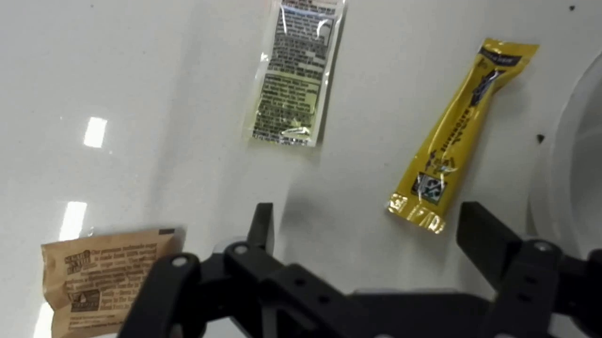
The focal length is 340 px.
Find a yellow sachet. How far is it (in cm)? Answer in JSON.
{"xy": [449, 135], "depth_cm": 16.9}
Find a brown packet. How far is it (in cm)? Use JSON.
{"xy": [104, 277], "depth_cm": 15.8}
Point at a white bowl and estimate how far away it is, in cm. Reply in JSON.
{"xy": [580, 169], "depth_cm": 18.0}
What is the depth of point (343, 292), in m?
0.17
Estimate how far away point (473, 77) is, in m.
0.17
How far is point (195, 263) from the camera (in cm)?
10.7
